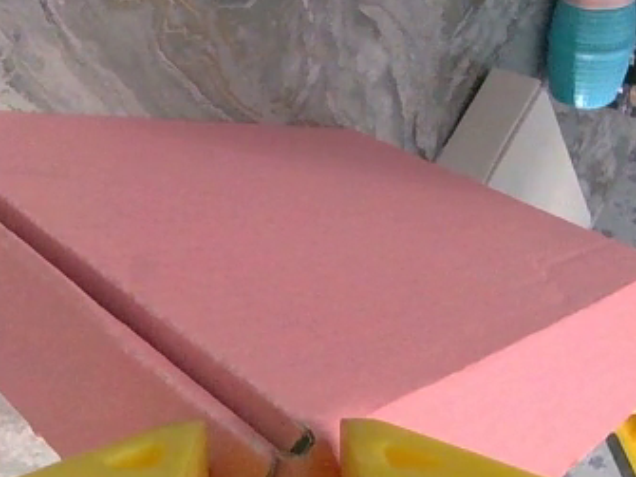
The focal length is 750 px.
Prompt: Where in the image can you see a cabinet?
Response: Can't see any cabinet.

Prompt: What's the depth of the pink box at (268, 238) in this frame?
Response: Approx. 157mm.

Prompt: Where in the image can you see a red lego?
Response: Not found.

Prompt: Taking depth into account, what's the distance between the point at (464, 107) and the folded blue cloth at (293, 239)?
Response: No folded blue cloth in view.

